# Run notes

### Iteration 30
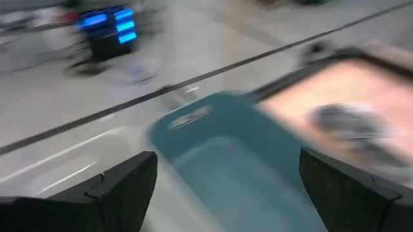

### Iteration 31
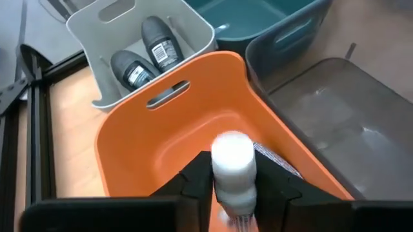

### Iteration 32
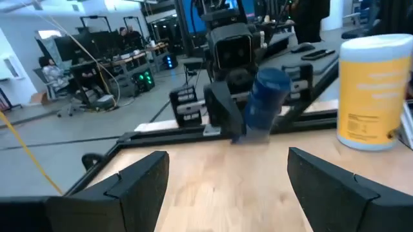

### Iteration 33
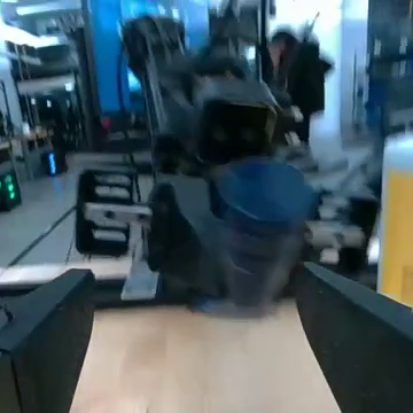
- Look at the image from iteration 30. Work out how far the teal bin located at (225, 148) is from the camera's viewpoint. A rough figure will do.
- 30 centimeters or so.
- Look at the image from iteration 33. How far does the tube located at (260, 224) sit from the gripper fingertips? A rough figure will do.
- Roughly 3 centimeters.
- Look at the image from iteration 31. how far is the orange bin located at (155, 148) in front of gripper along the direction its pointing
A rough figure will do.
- 10 centimeters in the pointing direction.
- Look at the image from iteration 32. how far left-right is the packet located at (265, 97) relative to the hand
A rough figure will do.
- Just about 4 centimeters right.
